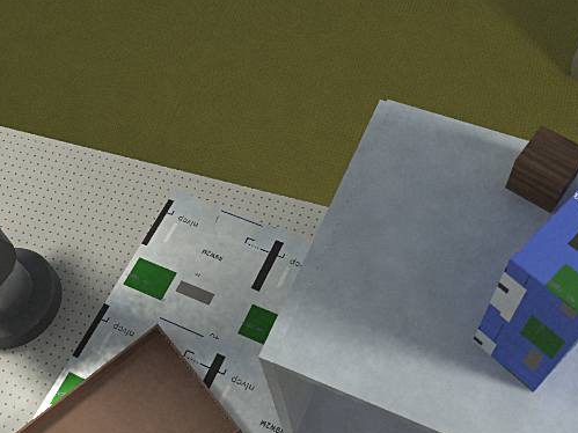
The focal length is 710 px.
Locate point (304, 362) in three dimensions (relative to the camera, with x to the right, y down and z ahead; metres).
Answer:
(0.013, 0.123, 0.598)

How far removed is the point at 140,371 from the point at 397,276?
16.91 inches

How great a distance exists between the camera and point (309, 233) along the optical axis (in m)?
1.001

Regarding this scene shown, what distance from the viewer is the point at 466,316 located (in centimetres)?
60.8

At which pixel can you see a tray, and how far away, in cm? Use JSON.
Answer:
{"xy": [124, 420], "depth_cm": 88.6}

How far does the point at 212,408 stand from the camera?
0.886 m

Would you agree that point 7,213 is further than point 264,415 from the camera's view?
Yes

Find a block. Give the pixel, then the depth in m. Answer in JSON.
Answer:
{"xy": [546, 168], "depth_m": 0.620}

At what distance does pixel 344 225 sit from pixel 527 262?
0.743 feet

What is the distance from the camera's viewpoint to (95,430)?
2.896ft

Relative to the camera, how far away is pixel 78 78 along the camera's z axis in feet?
6.750

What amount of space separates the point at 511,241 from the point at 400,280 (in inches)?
4.26

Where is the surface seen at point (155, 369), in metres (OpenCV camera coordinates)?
(-0.171, 0.197, 0.915)

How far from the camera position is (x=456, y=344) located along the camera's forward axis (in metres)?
0.597

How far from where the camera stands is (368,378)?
0.588m

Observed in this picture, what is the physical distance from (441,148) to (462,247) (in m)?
0.108

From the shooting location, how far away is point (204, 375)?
2.985 ft
